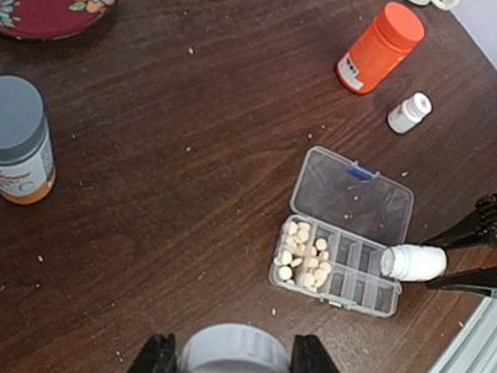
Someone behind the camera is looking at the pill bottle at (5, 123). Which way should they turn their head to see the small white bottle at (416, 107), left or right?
right
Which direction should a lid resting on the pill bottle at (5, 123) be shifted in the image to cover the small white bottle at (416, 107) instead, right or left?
right
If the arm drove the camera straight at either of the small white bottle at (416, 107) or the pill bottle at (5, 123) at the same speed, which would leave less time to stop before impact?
the pill bottle
